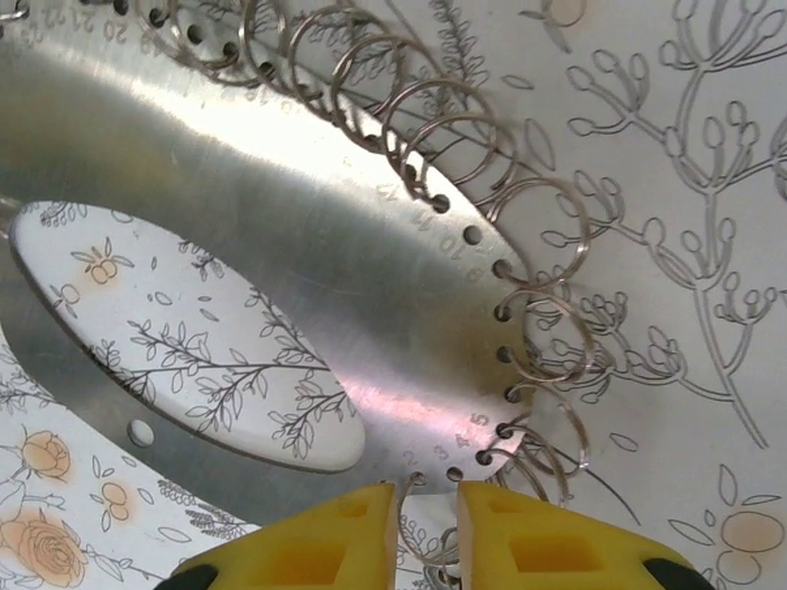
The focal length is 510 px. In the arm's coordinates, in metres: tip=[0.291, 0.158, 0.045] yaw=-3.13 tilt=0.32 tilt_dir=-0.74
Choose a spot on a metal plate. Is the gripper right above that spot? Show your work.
Metal plate: at (118, 129)
Going straight down, the gripper lands at: (458, 426)
Gap right in the picture ~ -0.085 m
Gap up in the picture ~ 0.074 m
Picture right, in the arm's axes = (cos(yaw), sin(yaw)) = (cos(-3.13), sin(-3.13)) = (-1.000, -0.012)
Picture up, in the arm's axes = (-sin(yaw), cos(yaw)) = (0.012, -1.000)
Move = gap right * picture right + gap up * picture up = -0.085 * (-1.000, -0.012) + 0.074 * (0.012, -1.000) = (0.086, -0.073) m
Target = tip + move = (0.291, 0.158) + (0.086, -0.073) = (0.377, 0.085) m
Length of the move = sqrt(0.086**2 + (-0.073)**2) = 0.113 m
Lined up (within 0.02 m)? 0.113 >= 0.02, so no
